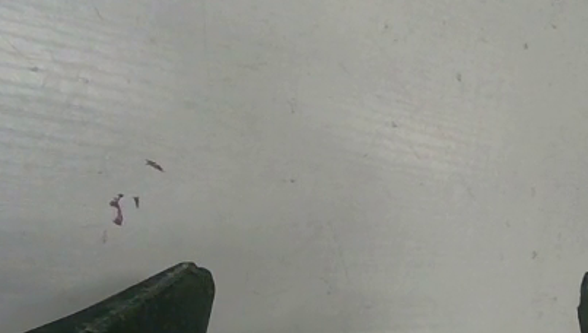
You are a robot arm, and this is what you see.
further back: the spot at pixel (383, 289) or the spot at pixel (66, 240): The spot at pixel (383, 289)
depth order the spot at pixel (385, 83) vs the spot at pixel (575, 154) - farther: The spot at pixel (575, 154)
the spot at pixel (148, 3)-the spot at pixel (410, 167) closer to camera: The spot at pixel (148, 3)
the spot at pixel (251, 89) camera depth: 8.2 inches
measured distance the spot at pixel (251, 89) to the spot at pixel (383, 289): 3.3 inches
